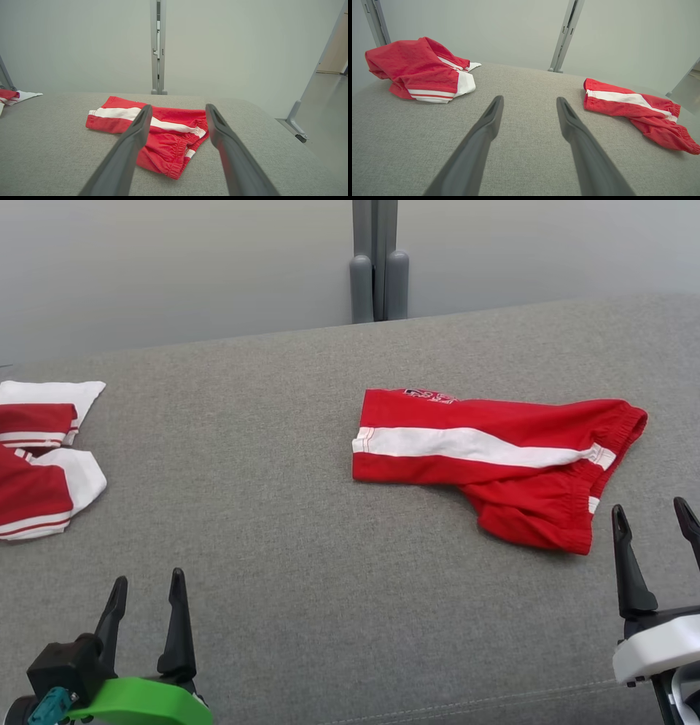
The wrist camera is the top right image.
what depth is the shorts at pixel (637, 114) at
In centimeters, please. around 29 cm
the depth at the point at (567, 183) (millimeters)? around 195 mm
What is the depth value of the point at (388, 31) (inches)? around 27 in
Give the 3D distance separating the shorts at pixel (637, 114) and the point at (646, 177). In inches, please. around 5 in
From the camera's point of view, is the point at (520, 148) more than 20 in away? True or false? false
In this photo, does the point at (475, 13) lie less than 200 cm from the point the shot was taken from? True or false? true
